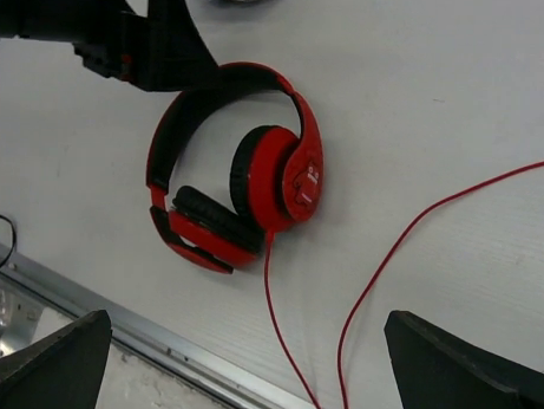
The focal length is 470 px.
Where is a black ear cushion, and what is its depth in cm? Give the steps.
Pixel: (192, 203)
Opposite edges: (177, 194), (261, 246)
Apparent size = √((261 − 177)² + (246 − 194)²) = 99 px
Actual size ≈ 8.3 cm
Distance from the camera = focal length × actual size / apparent size = 470 × 8.3 / 99 = 39.4 cm
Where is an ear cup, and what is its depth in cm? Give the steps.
Pixel: (266, 148)
Opposite edges: (260, 227), (266, 126)
Apparent size = √((266 − 260)² + (227 − 126)²) = 101 px
Actual size ≈ 8.0 cm
Distance from the camera = focal length × actual size / apparent size = 470 × 8.0 / 101 = 37.2 cm
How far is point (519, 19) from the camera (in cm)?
36.4
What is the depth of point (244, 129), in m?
0.47
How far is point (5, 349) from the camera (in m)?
0.56
